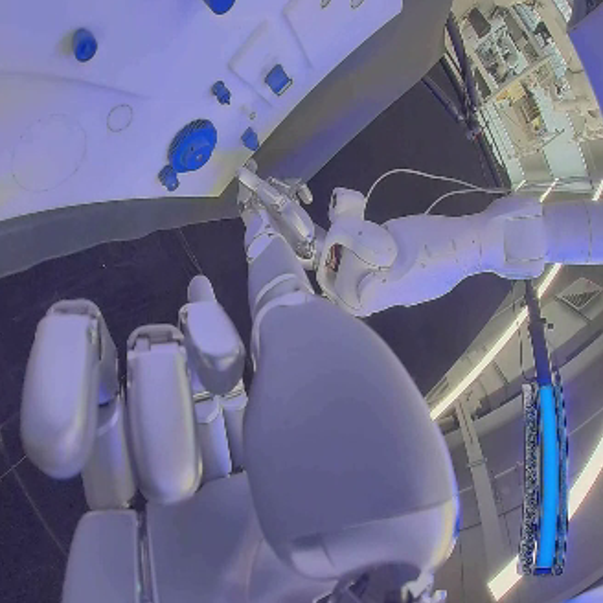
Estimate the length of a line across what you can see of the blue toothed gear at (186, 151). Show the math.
Real size: about 5.7 cm
Edges: (172, 166), (212, 126)
Size in pixels = sqrt((212 - 172)^2 + (166 - 126)^2) = 57 px
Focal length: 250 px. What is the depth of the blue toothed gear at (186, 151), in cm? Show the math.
Depth = focal length * real size / size in pixels = 250 * 5.7 / 57 = 25.0 cm
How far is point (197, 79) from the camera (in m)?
0.18
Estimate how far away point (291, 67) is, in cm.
23.2
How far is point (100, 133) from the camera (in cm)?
15.2
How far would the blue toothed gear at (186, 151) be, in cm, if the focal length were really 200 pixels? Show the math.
Depth = focal length * real size / size in pixels = 200 * 5.7 / 57 = 20.0 cm
